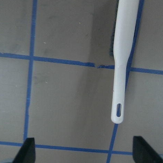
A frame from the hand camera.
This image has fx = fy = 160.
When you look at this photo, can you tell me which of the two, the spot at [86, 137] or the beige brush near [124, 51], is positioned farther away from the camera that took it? spot at [86, 137]
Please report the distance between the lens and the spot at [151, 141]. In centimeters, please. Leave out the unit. 46.1
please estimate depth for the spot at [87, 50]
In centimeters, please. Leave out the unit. 38.4
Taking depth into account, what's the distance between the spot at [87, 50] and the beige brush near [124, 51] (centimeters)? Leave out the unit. 8.4
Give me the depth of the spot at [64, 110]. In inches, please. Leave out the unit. 16.3
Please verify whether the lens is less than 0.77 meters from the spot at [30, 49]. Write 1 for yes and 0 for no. 1
